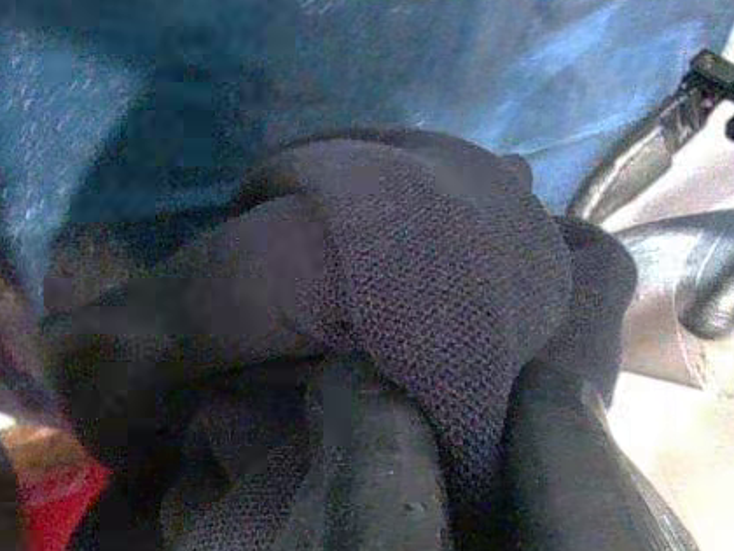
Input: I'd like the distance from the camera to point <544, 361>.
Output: approximately 78 millimeters
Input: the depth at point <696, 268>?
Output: approximately 288 millimeters
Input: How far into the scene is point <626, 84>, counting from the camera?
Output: approximately 446 millimeters
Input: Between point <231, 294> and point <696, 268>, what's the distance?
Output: approximately 244 millimeters
